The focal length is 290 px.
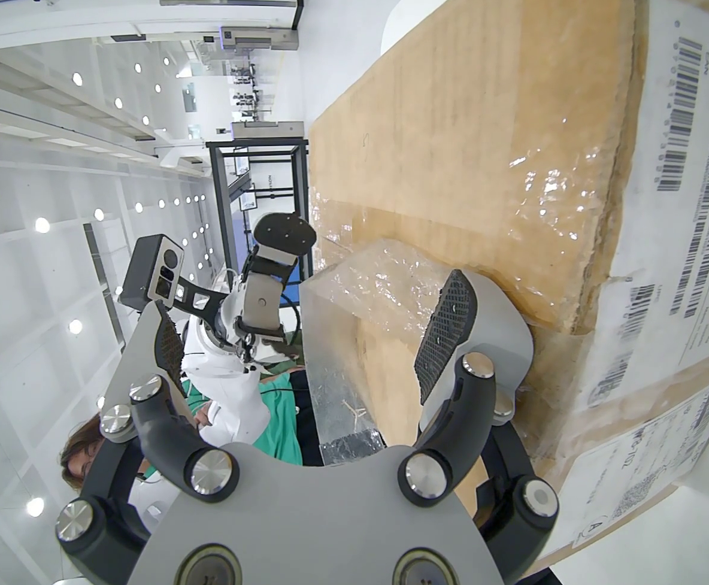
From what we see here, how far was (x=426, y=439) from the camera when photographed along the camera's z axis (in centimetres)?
6.8

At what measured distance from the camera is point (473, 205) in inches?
3.88

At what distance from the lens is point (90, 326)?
11.409 ft

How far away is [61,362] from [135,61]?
15.145 ft

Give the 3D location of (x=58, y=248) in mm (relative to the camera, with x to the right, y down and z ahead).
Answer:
(-3633, -525, 3106)

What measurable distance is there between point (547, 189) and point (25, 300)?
4.457m

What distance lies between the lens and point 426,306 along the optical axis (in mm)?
134

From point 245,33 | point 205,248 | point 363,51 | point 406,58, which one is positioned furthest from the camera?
point 205,248

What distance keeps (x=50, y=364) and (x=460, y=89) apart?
4.578m

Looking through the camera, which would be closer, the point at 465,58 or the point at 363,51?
the point at 465,58

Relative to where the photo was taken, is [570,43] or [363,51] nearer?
[570,43]

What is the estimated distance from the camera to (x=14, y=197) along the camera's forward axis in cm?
261.1

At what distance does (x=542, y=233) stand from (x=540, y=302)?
0.019m

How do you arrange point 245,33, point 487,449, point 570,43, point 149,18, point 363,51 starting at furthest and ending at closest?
point 245,33 → point 149,18 → point 363,51 → point 487,449 → point 570,43

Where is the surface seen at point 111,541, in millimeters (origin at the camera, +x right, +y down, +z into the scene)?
(-48, 50, 51)

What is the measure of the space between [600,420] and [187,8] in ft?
15.693

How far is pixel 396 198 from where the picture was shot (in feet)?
0.476

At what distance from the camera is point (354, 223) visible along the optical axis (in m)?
0.210

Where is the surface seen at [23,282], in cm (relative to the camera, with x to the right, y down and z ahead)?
(-357.8, -8.6, 267.0)

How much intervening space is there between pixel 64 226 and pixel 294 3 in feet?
13.339

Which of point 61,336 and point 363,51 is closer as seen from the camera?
point 363,51

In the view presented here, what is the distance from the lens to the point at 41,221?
114.32 inches

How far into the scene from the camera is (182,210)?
17.942 feet
